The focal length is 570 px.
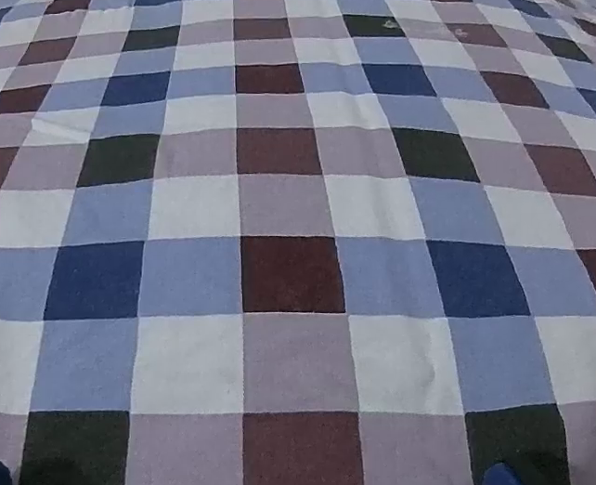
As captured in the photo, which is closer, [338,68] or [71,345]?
[71,345]

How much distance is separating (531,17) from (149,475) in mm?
293

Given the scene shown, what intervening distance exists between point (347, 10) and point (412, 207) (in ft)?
0.462

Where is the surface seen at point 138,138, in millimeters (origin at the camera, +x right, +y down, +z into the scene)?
(-50, -34, 177)

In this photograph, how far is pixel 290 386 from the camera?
0.379 ft

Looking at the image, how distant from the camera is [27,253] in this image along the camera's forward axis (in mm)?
140

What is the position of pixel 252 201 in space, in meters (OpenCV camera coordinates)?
(-0.012, -0.011, 0.155)

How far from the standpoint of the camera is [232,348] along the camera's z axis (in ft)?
0.398

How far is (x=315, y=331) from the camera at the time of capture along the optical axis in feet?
0.414

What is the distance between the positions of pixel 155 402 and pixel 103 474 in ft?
0.062

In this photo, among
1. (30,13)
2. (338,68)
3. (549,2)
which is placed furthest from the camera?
(549,2)

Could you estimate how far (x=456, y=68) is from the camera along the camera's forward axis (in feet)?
0.728

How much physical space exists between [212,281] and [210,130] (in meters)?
0.064

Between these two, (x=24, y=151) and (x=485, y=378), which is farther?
(x=24, y=151)

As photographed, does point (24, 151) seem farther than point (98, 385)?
Yes

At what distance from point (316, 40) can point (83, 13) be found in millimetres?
120

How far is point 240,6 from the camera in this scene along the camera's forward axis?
10.07 inches

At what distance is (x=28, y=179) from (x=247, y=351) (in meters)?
0.093

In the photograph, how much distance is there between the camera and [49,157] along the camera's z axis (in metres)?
0.171

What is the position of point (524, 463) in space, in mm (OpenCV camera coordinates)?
(42, 39, 94)

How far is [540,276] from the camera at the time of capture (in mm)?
145

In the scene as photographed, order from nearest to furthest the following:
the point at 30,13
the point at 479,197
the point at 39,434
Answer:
the point at 39,434 → the point at 479,197 → the point at 30,13

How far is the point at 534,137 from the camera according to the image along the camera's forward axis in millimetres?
192
